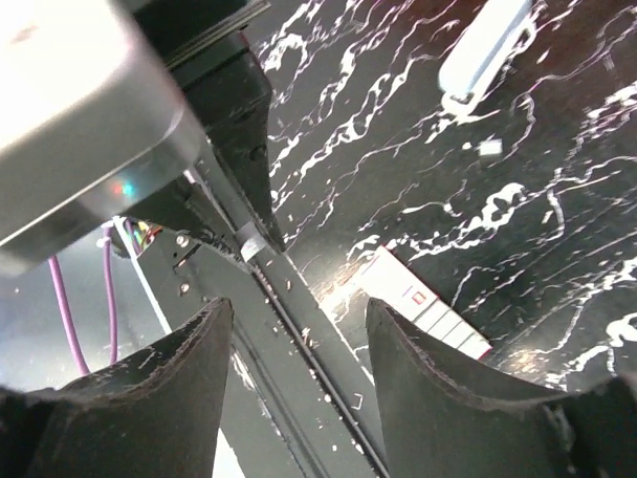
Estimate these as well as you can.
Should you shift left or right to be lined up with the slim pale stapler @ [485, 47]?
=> Right!
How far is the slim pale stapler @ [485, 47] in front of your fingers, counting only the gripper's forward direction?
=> Close to 25.3 cm.
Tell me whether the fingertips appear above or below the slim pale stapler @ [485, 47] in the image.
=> The fingertips appear below the slim pale stapler @ [485, 47] in the image.
